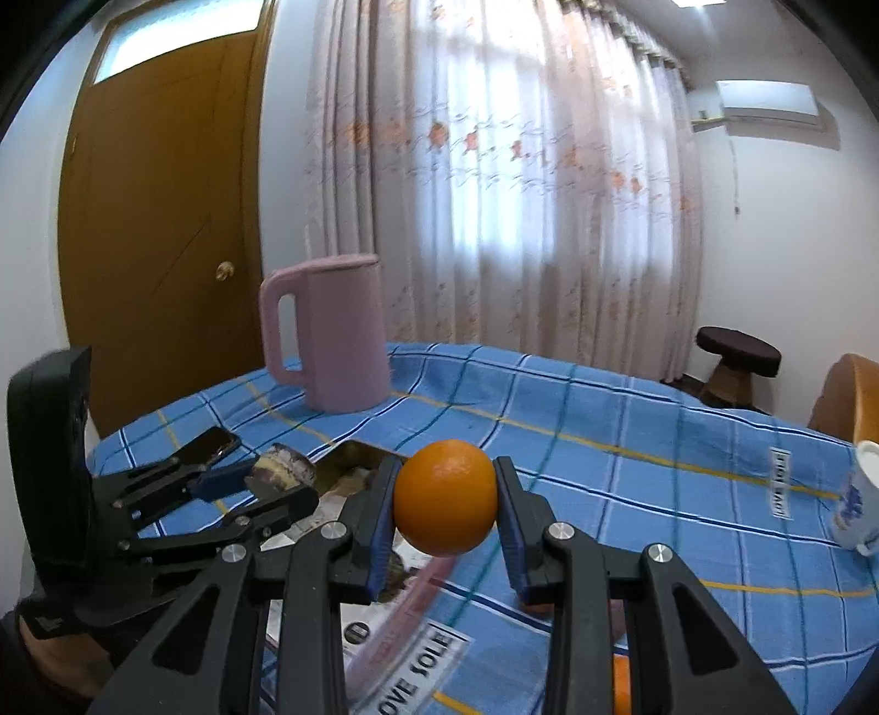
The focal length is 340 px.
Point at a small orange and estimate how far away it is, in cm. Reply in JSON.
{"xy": [446, 487], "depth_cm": 9.4}
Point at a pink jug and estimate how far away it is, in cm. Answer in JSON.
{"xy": [340, 326], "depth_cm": 43.4}
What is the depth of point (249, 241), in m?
0.902
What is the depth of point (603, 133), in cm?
114.5
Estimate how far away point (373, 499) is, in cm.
9.2
